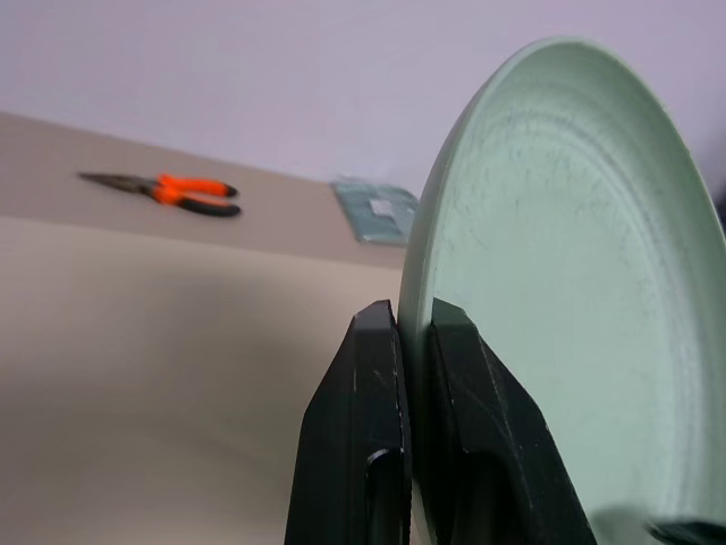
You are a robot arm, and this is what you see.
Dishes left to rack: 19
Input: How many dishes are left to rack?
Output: There are 19 dishes left to rack.
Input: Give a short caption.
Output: Gripper holding a dish near a wall
Input: Is the point at <611, 402> further back in the scene than the point at <486, 145>? Write 1 for yes and 0 for no.
Output: 1
Input: Which of the small packet @ <380, 211> and the point at <406, 428> is at the front, depth-wise?
Output: point at <406, 428>
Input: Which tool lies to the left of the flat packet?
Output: The pliers lie to the left of the flat packet.
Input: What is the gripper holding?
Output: It is holding a pale green plate or shallow dish by its rim.
